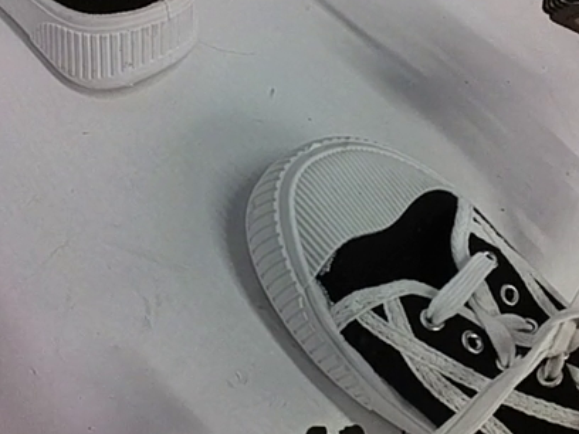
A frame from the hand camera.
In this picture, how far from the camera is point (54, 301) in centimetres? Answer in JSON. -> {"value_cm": 16.7}
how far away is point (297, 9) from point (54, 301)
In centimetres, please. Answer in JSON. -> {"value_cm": 21.7}
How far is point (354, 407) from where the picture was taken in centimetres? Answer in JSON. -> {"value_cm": 17.7}
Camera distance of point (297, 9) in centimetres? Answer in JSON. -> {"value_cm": 28.1}
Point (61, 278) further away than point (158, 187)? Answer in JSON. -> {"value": false}
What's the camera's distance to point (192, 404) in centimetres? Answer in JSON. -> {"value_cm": 16.3}
